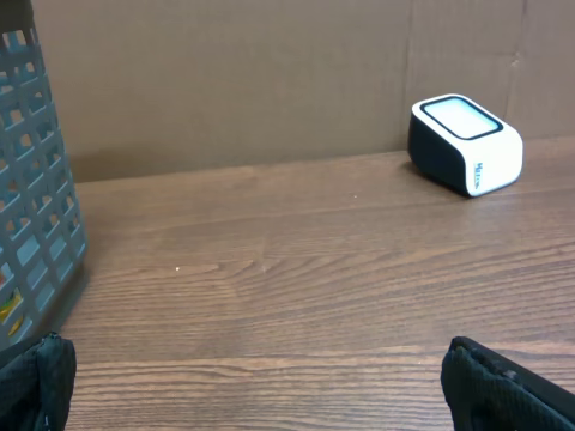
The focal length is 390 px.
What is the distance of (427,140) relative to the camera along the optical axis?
497mm

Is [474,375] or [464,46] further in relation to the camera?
[464,46]

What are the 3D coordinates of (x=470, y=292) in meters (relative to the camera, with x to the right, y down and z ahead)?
(0.154, 0.066, 0.343)

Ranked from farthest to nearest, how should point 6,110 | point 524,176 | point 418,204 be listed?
point 524,176 > point 418,204 > point 6,110

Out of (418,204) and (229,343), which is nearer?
(229,343)

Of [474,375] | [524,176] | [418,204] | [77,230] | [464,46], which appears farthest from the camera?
[464,46]

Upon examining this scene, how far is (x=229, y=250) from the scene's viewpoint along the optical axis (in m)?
0.425

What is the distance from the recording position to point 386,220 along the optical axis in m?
0.450

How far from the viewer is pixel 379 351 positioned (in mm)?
298

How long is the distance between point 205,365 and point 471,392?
245 mm

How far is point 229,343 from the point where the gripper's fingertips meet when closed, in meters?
0.232

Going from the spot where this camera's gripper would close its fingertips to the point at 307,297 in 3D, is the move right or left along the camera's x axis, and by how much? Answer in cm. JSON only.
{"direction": "right", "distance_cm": 2.6}

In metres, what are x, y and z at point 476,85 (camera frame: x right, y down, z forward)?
(0.267, -0.185, 0.576)

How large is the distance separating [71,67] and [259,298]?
475 mm

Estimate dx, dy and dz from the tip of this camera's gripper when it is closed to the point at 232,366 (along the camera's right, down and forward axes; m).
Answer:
(-0.033, 0.081, 0.198)

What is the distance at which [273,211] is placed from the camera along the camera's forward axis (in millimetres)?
491

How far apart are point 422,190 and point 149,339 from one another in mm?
364

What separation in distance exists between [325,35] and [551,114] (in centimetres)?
35.3

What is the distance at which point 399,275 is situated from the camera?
370 millimetres

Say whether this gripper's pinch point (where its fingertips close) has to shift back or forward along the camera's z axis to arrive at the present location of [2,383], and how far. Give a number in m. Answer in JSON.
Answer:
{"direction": "back", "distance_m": 0.027}

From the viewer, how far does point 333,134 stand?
0.615 metres

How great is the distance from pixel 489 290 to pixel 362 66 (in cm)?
35.7

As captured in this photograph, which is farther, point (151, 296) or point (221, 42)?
point (221, 42)

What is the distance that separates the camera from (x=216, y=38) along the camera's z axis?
21.33 inches

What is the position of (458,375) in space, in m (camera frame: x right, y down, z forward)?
(0.039, 0.037, 0.093)

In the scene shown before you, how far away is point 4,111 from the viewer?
25.4 centimetres

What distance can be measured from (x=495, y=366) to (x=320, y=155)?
566mm
